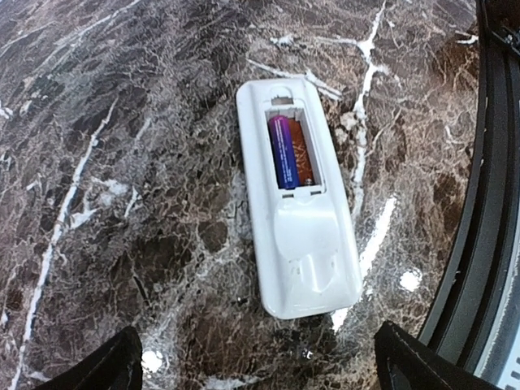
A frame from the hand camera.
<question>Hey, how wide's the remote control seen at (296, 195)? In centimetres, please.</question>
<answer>4.7 centimetres</answer>
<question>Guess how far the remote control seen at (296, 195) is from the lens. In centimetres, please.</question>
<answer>12.8 centimetres</answer>
